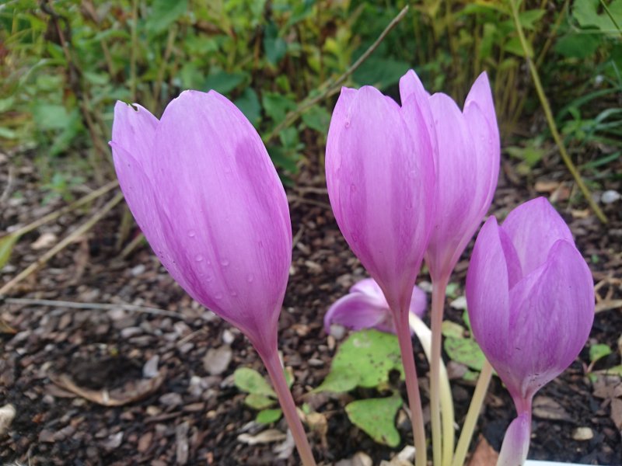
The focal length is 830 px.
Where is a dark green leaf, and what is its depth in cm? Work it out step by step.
Location: (377, 418)
Endpoints: (352, 401), (399, 434)
Size in pixels = √((399 - 352)² + (434 - 401)²) = 57 px
Real size ≈ 2.0 cm
Depth = focal length × real size / size in pixels = 830 × 2.0 / 57 = 29.1 cm
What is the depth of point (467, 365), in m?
0.317
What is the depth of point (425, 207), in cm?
21.0
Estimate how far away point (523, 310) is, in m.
0.210
